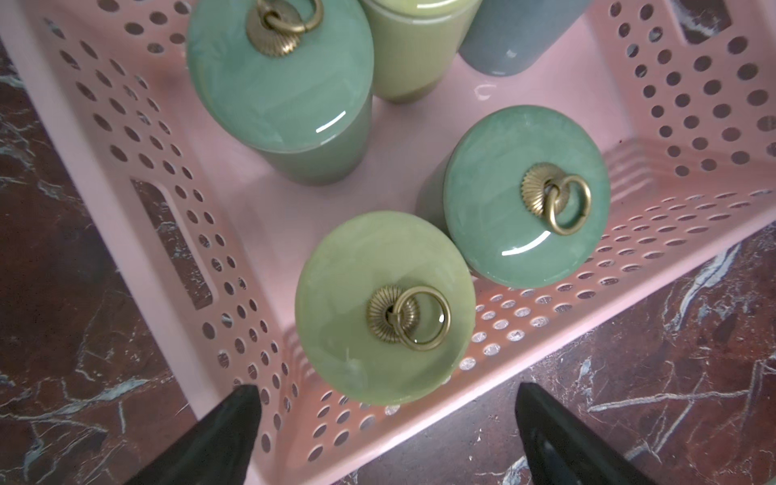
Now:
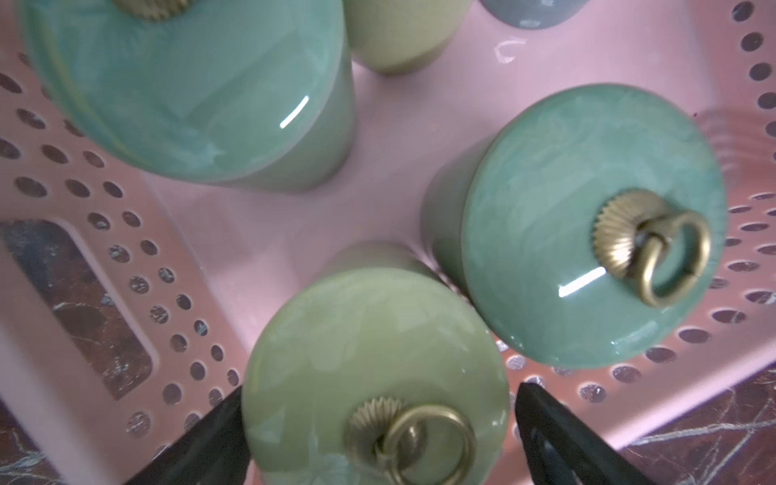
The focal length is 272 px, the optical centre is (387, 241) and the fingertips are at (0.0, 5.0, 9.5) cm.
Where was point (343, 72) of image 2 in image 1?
[369, 95]
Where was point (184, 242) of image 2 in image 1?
[229, 220]
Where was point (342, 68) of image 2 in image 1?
[369, 92]
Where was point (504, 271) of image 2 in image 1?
[469, 213]
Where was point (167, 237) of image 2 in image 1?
[218, 214]
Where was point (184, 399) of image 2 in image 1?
[233, 327]
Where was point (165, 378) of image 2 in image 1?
[221, 308]
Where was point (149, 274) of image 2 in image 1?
[209, 236]
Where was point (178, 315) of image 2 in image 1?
[227, 269]
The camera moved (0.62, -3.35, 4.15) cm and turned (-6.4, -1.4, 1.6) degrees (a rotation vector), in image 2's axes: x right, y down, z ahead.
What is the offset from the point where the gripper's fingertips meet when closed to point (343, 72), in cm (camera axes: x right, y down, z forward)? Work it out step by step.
Match in image 1: (369, 95)
Lens distortion: small
Corrected for the turn = (369, 95) rotated by (6.4, 1.4, -1.6) degrees = (370, 54)
Shift in x = 370 - 343 = 27 px
Pixels from centre = 370 - 387 = -17 px
Depth = (focal length * move right - pixels from centre * move ahead) / shift = (272 * 0.62 - (-17) * 4.15) / 27 = (168.64 - (-70.55)) / 27 = 239.19 / 27 = 8.9 cm
Right of the camera: about -1.4 cm
Down from the camera: about -5.2 cm
From the fingertips = (right, down, depth) - fingertips = (-1.4, -5.2, 8.9) - (0.0, 5.0, 9.5) = (-1.4, -10.2, -0.6) cm
Between the fingers? no
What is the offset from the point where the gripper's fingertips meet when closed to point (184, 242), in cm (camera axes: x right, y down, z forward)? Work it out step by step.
Match in image 1: (229, 220)
Lens distortion: small
Corrected for the turn = (229, 220) rotated by (6.4, 1.4, -1.6) degrees = (235, 194)
Shift in x = 235 - 184 = 51 px
Pixels from centre = 235 - 387 = -152 px
Depth = (focal length * move right - pixels from centre * move ahead) / shift = (272 * 0.62 - (-152) * 4.15) / 51 = (168.64 - (-630.8)) / 51 = 799.44 / 51 = 15.7 cm
Right of the camera = (x - centre x) * depth / focal length = (184 - 387) * 15.7 / 272 = -11.7 cm
Down from the camera = (y - centre y) * depth / focal length = (242 - 241) * 15.7 / 272 = 0.1 cm
From the fingertips = (right, down, depth) - fingertips = (-11.7, 0.1, 15.7) - (0.0, 5.0, 9.5) = (-11.7, -4.9, 6.2) cm
Between the fingers? no
